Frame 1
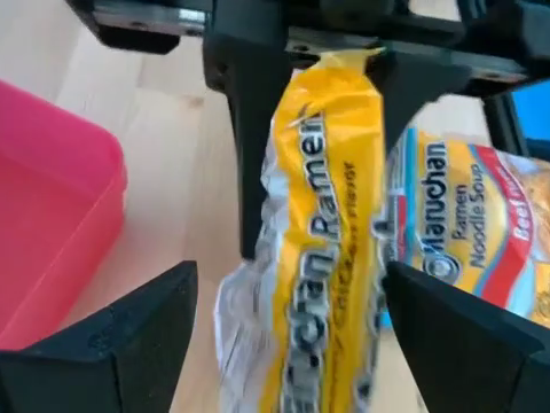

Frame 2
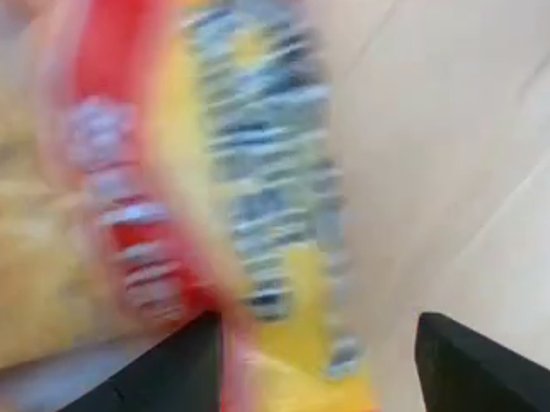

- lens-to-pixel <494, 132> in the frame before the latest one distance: 31.9 cm
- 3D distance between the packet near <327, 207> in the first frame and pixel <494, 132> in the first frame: 28.7 cm
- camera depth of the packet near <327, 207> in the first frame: 9.6 cm
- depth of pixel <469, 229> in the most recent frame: 16.0 cm
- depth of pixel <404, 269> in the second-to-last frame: 10.0 cm
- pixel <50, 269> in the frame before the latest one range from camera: 14.4 cm
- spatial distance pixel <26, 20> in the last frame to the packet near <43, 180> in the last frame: 2.8 cm
